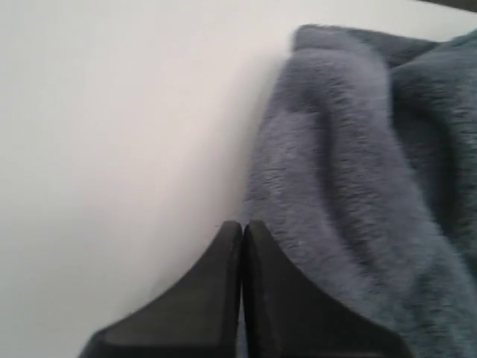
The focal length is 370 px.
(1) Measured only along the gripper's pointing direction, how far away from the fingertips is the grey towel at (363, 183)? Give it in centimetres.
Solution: 3.8 centimetres ahead.
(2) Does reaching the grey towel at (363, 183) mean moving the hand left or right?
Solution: Easy: right.
